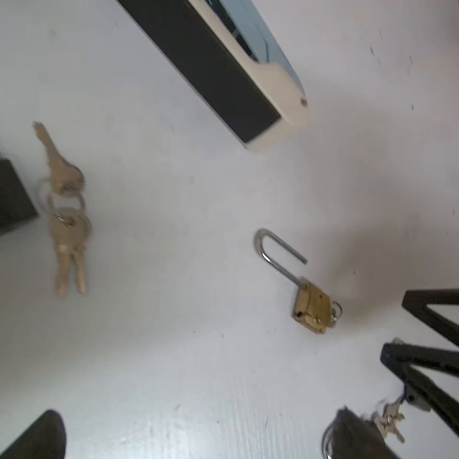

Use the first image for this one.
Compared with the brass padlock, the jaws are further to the left in the image.
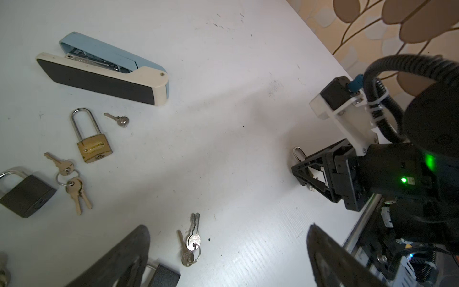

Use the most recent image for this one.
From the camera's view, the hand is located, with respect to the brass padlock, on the right.
